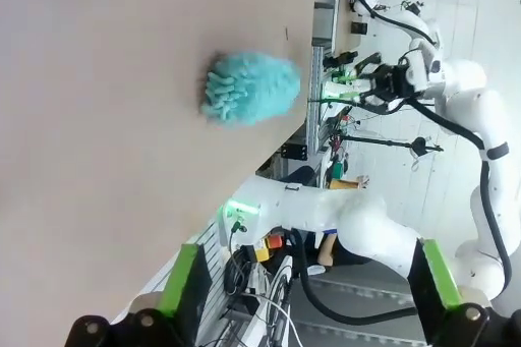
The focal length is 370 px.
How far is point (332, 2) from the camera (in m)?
1.674
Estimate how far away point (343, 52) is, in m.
1.902
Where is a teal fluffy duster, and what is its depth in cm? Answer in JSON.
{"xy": [253, 88], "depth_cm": 47.9}
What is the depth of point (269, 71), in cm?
51.8
